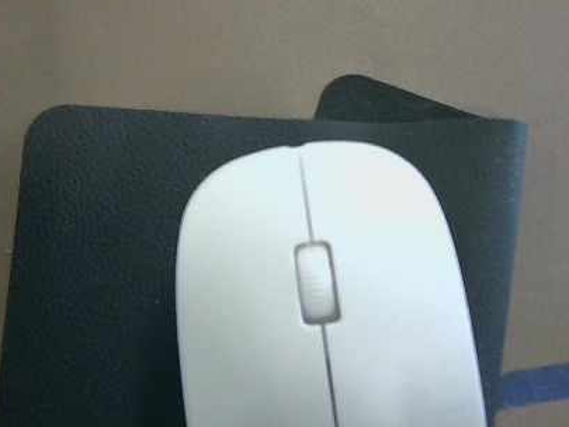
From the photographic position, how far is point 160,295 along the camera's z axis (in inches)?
6.76

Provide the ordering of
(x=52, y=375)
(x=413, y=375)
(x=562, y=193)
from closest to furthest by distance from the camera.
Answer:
(x=413, y=375)
(x=52, y=375)
(x=562, y=193)

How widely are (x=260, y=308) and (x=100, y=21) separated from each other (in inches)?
4.08

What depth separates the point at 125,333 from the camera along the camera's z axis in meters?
0.170

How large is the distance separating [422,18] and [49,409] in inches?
5.78

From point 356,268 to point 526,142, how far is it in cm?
8.9

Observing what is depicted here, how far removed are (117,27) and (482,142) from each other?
106mm

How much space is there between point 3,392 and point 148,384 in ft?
0.115

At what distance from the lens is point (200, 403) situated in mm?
121

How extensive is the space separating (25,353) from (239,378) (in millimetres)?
73

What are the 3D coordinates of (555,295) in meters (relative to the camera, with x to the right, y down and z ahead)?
(0.077, 0.023, 0.184)

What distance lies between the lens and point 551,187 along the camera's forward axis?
0.188 metres

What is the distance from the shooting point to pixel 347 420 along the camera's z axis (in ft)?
0.389

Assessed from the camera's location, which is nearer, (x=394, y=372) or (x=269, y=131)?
(x=394, y=372)

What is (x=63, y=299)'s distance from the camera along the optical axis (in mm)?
170

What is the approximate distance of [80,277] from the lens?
17.1 centimetres

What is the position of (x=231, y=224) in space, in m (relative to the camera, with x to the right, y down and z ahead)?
(-0.010, 0.002, 0.125)

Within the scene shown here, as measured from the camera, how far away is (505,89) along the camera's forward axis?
0.190 meters

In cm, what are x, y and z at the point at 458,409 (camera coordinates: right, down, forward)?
(3.1, 3.5, 11.8)

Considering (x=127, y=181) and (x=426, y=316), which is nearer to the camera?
(x=426, y=316)

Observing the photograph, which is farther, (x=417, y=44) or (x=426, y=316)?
(x=417, y=44)

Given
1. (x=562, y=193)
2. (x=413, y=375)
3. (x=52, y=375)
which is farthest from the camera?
(x=562, y=193)

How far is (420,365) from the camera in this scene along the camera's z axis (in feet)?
0.390
